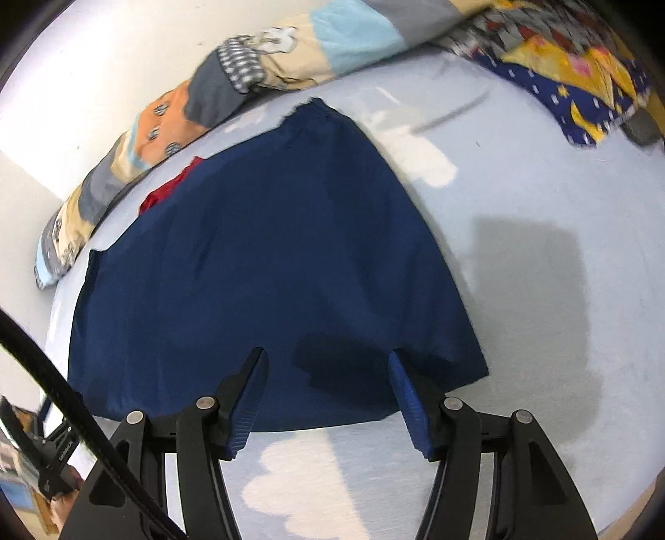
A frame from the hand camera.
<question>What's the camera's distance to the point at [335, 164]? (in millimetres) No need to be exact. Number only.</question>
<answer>201</answer>
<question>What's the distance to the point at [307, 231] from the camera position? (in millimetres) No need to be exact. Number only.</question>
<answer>185</answer>
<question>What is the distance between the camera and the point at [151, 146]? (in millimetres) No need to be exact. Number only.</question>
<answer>407</answer>
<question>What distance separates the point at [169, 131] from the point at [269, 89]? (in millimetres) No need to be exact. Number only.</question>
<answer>228</answer>
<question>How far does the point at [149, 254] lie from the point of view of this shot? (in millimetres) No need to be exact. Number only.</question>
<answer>261</answer>
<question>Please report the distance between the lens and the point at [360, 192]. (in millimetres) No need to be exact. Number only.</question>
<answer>184</answer>
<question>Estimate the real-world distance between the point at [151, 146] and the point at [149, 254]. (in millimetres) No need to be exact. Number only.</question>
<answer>352</answer>
